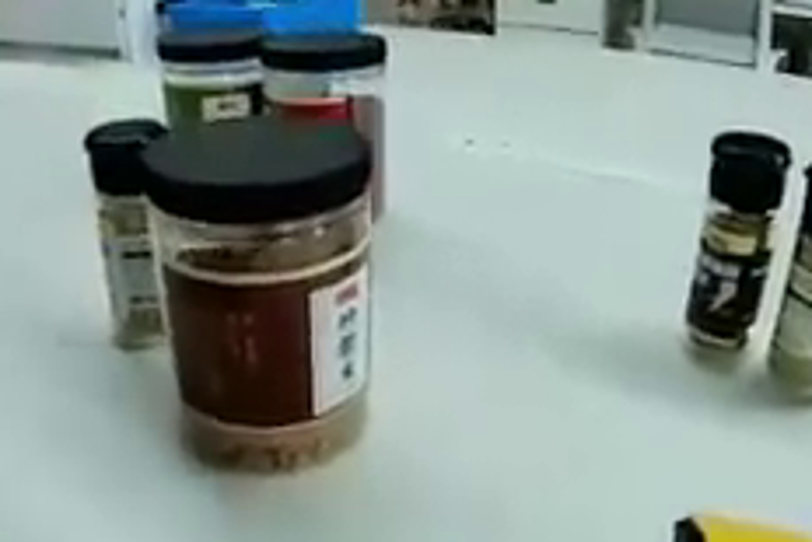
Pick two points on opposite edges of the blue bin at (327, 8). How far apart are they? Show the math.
Physical span ≈ 31.6 cm
Opposite edges: (162, 8), (358, 8)
Apparent span = 358 − 162 = 196 px
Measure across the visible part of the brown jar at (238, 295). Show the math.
Physical span ≈ 7.3 cm
Opposite edges: (166, 295), (369, 295)
Apparent span = 369 − 166 = 203 px
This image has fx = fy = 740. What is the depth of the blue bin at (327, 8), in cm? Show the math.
Distance from the camera = focal length × physical span ÷ apparent span = 740 × 31.6 ÷ 196 = 119.3 cm
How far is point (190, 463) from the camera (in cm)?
27.9
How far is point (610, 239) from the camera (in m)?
0.458
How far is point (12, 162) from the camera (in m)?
0.666
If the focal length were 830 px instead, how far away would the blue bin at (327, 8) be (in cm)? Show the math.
Distance from the camera = focal length × physical span ÷ apparent span = 830 × 31.6 ÷ 196 = 133.8 cm
